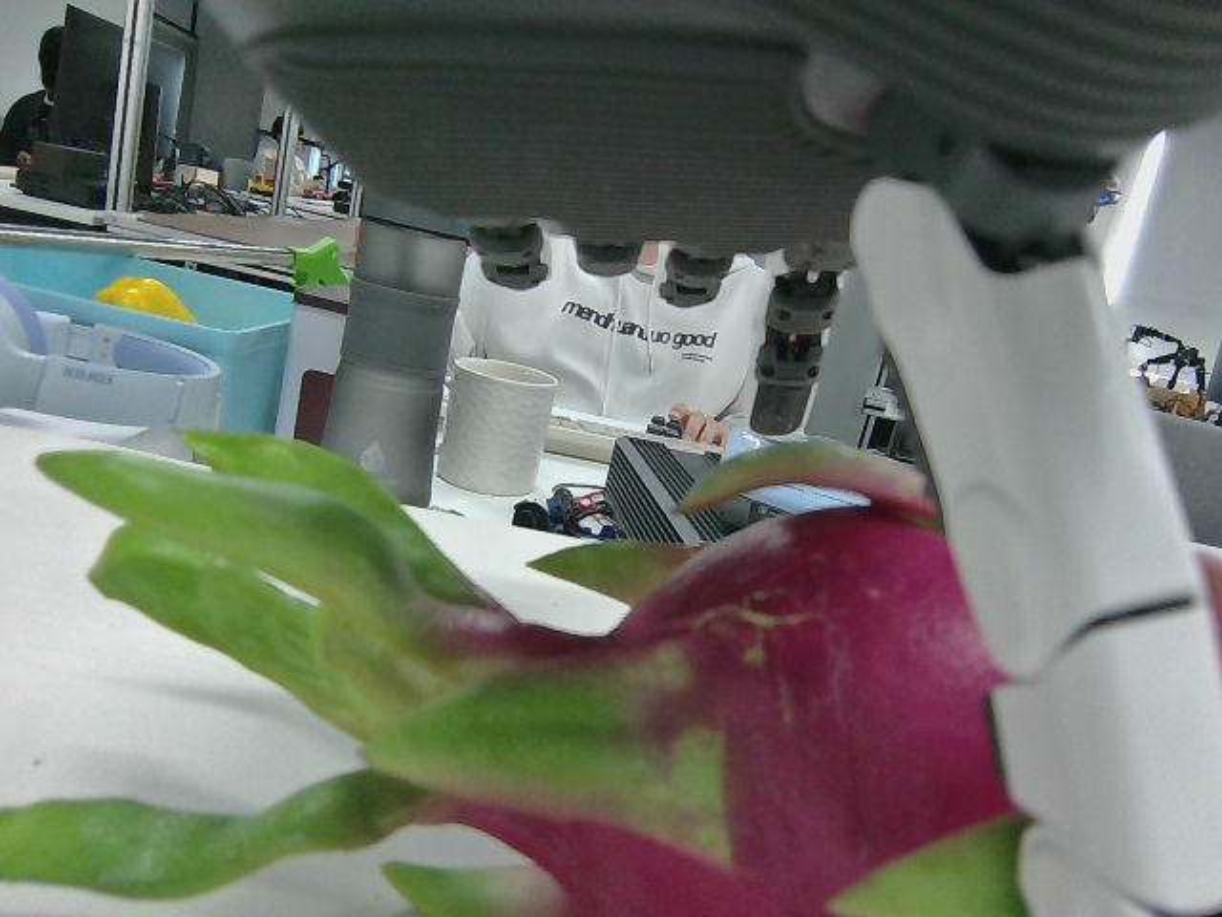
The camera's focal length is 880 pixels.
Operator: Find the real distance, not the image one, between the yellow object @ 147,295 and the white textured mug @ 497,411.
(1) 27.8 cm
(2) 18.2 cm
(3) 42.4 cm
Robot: (1)
